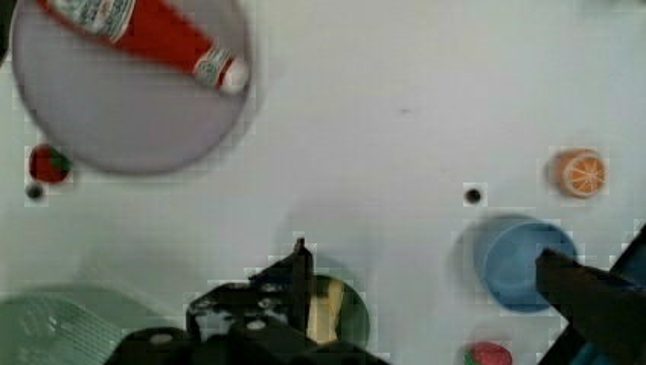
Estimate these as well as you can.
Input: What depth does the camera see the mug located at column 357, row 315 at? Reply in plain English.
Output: The picture puts the mug located at column 357, row 315 at a depth of 493 mm.
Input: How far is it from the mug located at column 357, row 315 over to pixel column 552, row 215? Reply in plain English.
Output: Going straight from the mug located at column 357, row 315 to pixel column 552, row 215 covers 234 mm.
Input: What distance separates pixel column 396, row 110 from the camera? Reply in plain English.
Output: Looking through the camera, pixel column 396, row 110 is about 505 mm away.
